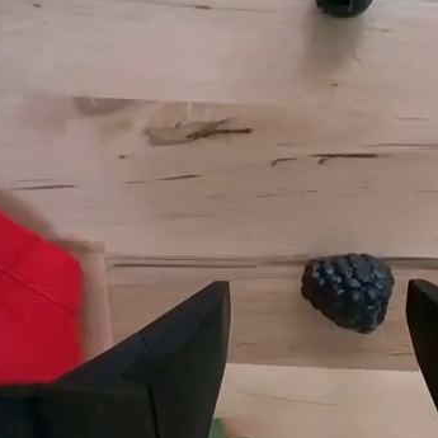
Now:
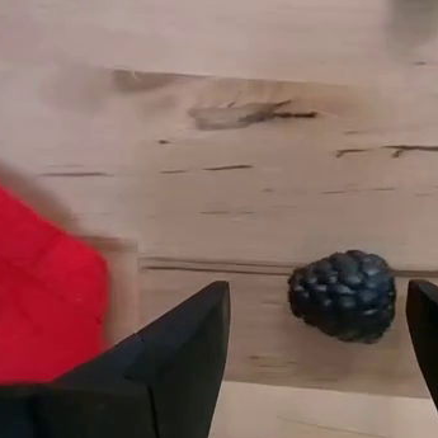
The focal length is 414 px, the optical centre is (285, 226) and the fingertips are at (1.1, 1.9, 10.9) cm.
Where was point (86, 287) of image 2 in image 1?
[62, 285]
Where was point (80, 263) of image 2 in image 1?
[55, 264]
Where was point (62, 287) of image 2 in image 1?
[40, 286]
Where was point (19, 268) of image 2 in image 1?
[1, 271]
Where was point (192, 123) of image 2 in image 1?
[146, 140]
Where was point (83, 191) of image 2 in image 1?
[53, 201]
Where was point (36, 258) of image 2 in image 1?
[15, 261]
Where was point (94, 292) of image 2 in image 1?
[69, 289]
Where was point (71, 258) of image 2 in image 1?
[47, 260]
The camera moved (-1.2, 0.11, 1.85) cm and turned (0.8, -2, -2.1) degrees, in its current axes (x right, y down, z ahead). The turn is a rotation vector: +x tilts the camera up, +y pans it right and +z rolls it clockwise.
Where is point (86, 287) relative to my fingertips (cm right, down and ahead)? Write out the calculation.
In image 1: (62, 285)
Lens distortion: small
Corrected for the turn = (62, 285) rotated by (-0.8, 2, 2.1) degrees = (78, 282)
Shift in x = 78 - 86 = -8 px, too small to triangulate
Estimated depth ≈ 10.9 cm
Right of the camera = (x - centre x) × depth / focal length = (86 - 285) × 10.9 / 414 = -5.2 cm
Down from the camera = (y - centre y) × depth / focal length = (287 - 226) × 10.9 / 414 = 1.6 cm
Offset = (right, down, depth) - fingertips = (-5.2, 1.6, 10.9) - (1.1, 1.9, 10.9) = (-6.3, -0.3, 0.0) cm
Would the fingertips close on that exact spot? no
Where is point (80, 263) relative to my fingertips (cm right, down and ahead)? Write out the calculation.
In image 1: (55, 264)
Lens distortion: small
Corrected for the turn = (55, 264) rotated by (-0.8, 2, 2.1) degrees = (72, 261)
Shift in x = 72 - 80 = -8 px, too small to triangulate
Estimated depth ≈ 10.9 cm
Right of the camera = (x - centre x) × depth / focal length = (80 - 285) × 10.9 / 414 = -5.4 cm
Down from the camera = (y - centre y) × depth / focal length = (263 - 226) × 10.9 / 414 = 1.0 cm
Offset = (right, down, depth) - fingertips = (-5.4, 1.0, 10.9) - (1.1, 1.9, 10.9) = (-6.5, -0.9, 0.0) cm
Would the fingertips close on that exact spot? no
